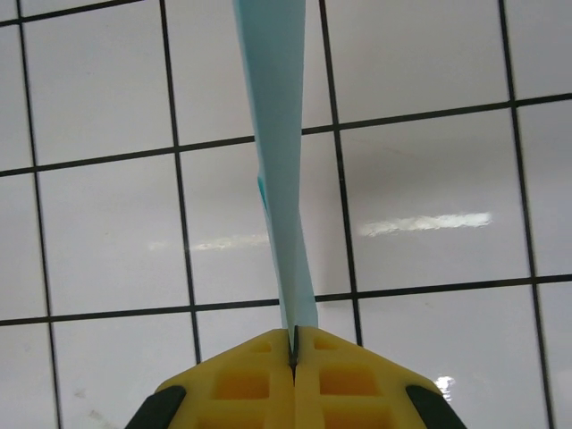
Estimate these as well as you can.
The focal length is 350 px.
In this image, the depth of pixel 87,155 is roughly 9.0 inches.
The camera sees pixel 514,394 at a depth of 7.8 inches.
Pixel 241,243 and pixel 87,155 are 4.6 inches apart.
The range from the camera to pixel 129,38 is 8.9 inches.
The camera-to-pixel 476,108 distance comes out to 7.9 inches.
